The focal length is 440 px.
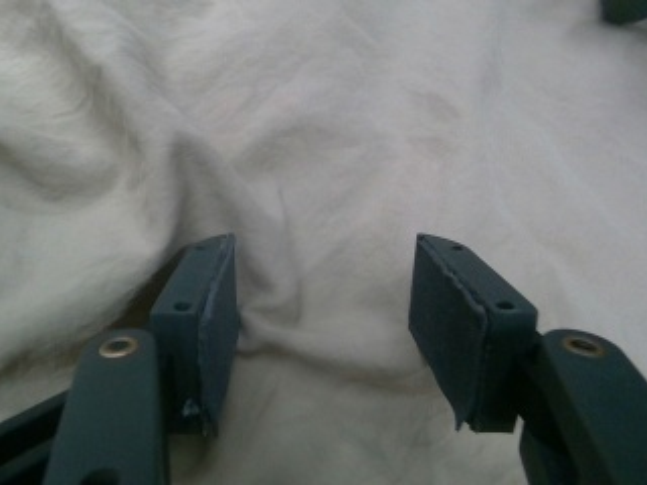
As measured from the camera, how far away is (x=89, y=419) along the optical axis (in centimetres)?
5.1

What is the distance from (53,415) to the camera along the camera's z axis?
0.197 ft

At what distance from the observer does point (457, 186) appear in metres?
0.125

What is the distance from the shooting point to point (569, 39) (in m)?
0.184

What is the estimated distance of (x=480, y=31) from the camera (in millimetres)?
166

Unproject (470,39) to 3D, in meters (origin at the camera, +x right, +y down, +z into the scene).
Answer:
(0.051, -0.072, 0.160)

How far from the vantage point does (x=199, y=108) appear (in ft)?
0.370

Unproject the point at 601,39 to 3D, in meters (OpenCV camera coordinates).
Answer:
(0.116, -0.085, 0.195)

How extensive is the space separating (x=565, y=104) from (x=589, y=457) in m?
0.150

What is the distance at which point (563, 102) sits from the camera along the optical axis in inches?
6.67

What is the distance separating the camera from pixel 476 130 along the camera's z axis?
13.8cm

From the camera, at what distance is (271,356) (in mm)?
95

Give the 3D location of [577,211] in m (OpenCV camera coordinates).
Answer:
(0.076, -0.009, 0.139)
